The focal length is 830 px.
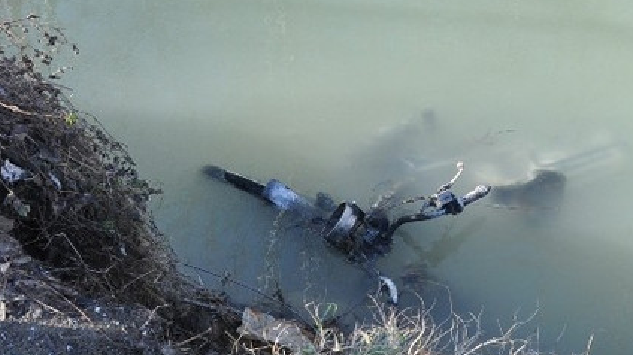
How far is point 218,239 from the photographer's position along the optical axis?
14.7 feet

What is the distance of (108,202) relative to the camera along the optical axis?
3.31 metres

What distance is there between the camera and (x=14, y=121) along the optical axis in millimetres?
3089

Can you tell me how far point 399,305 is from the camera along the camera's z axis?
4.31 m

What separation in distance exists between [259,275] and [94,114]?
60.8 inches

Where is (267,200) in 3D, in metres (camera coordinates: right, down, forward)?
(-0.27, 0.13, 4.61)

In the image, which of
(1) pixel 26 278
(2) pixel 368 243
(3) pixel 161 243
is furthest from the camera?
(2) pixel 368 243

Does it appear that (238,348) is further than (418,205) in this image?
No

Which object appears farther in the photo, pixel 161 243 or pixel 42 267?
pixel 161 243

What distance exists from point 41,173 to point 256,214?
5.45 ft

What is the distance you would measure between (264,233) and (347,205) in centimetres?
53

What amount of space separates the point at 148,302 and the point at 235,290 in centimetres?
93

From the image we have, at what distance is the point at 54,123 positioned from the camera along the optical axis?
3.19 meters

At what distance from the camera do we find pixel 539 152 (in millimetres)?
5146

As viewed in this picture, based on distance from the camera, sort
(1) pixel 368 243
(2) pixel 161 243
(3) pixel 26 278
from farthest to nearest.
(1) pixel 368 243
(2) pixel 161 243
(3) pixel 26 278

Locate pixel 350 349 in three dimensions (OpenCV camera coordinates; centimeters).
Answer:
(12, 62, 295)

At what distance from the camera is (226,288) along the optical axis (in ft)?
13.8

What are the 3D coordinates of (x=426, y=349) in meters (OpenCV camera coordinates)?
(0.40, 0.63, 3.00)

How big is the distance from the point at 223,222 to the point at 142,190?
0.79 meters

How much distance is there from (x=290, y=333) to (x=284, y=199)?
1.49 meters

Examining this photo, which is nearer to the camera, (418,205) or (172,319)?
(172,319)

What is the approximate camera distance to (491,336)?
422 centimetres

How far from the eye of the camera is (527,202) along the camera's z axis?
4.87 meters
